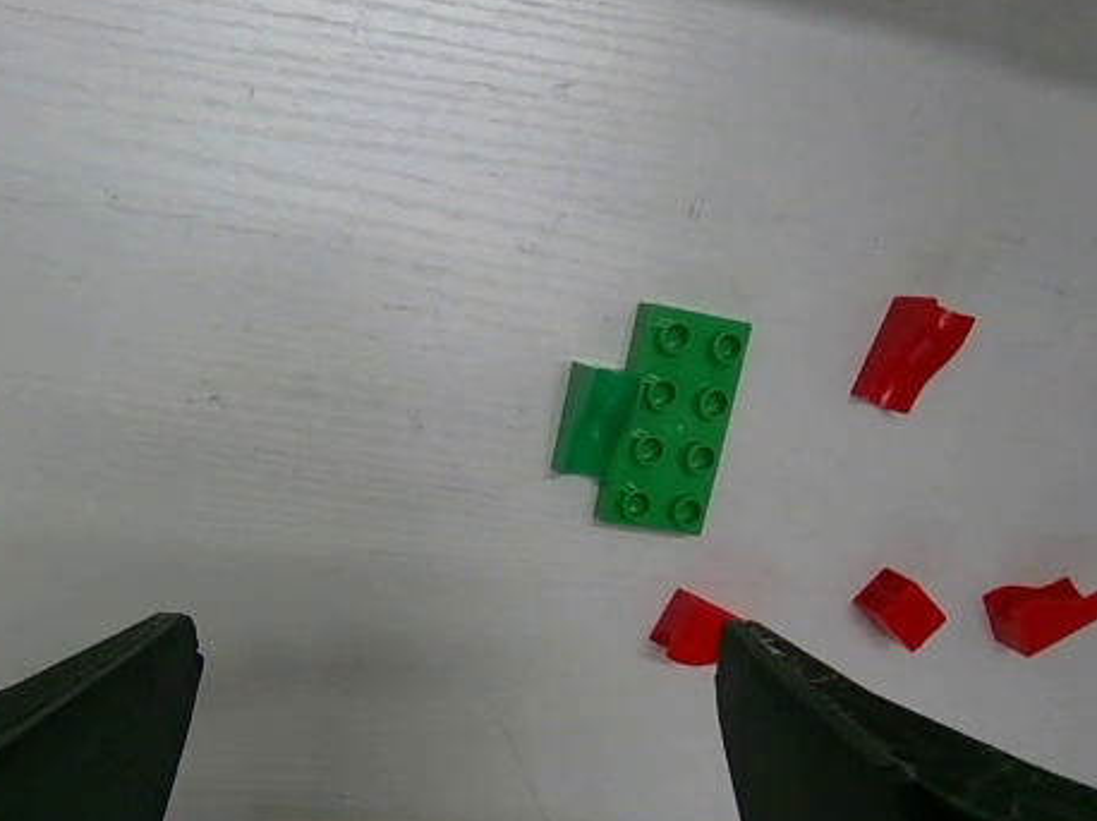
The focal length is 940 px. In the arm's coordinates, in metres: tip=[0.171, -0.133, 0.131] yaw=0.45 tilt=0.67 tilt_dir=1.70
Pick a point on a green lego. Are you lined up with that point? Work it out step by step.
Green lego: at (643, 429)
Spot straight below the gripper: (365, 486)
Offset right in the picture ≈ 0.077 m
Offset up in the picture ≈ 0.015 m
Picture right, in the arm's axes = (cos(yaw), sin(yaw)) = (cos(0.45), sin(0.45)) = (0.900, 0.435)
Picture up, in the arm's axes = (-sin(yaw), cos(yaw)) = (-0.435, 0.900)
Move = offset right × picture right + offset up × picture up = 0.077 × (0.900, 0.435) + 0.015 × (-0.435, 0.900) = (0.063, 0.047) m
Goal = tip + move = (0.171, -0.133) + (0.063, 0.047) = (0.234, -0.086) m
Distance to move = √(0.063² + 0.047²) = 0.079 m
Lined up (within 0.02 m)? 0.079 ≥ 0.02, so no
